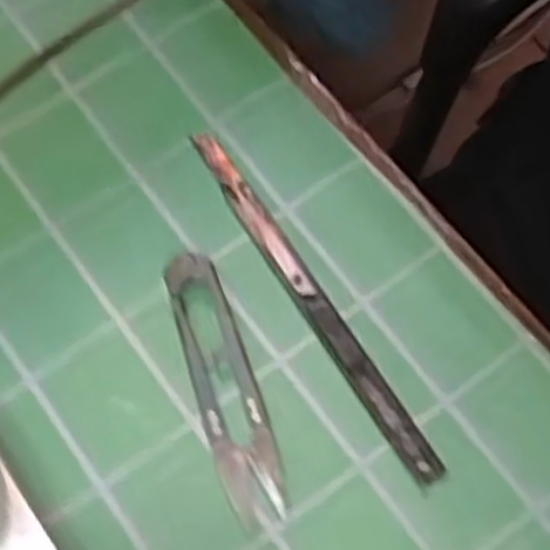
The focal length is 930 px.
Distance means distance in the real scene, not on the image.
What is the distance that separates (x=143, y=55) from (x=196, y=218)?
0.078 metres

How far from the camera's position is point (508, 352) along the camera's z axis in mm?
335

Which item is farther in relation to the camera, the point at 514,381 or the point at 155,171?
the point at 155,171

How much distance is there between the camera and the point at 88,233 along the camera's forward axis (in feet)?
1.187

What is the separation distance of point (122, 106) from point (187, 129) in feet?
0.096

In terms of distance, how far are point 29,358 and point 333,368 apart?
11.1 centimetres

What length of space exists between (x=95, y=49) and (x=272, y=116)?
0.082 metres

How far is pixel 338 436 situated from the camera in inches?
12.85

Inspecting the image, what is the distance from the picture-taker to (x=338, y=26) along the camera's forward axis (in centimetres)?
76.4

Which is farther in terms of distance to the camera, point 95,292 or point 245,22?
point 245,22

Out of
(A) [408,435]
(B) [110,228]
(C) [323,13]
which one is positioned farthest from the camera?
(C) [323,13]

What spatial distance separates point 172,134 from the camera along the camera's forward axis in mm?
375

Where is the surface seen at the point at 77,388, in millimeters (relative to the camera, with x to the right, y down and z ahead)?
(-71, 41, 338)

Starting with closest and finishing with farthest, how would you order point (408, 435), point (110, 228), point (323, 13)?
point (408, 435) → point (110, 228) → point (323, 13)

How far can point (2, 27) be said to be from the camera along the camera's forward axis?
0.400 metres

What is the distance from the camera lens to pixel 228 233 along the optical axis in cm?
35.9

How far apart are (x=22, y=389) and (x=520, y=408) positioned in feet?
0.590

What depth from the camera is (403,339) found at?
0.340 metres

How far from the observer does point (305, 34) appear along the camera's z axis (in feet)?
2.553

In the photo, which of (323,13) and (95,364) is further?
(323,13)

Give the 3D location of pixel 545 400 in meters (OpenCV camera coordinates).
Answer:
(0.098, 0.045, 0.328)

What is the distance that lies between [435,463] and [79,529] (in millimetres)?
125

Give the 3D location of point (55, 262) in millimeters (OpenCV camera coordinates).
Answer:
(-84, -5, 360)
